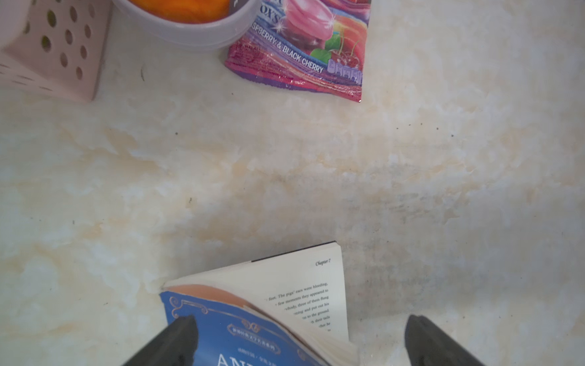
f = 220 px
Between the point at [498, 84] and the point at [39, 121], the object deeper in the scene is the point at [498, 84].
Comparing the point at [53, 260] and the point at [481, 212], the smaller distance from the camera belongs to the point at [53, 260].
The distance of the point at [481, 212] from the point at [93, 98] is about 0.418 m.
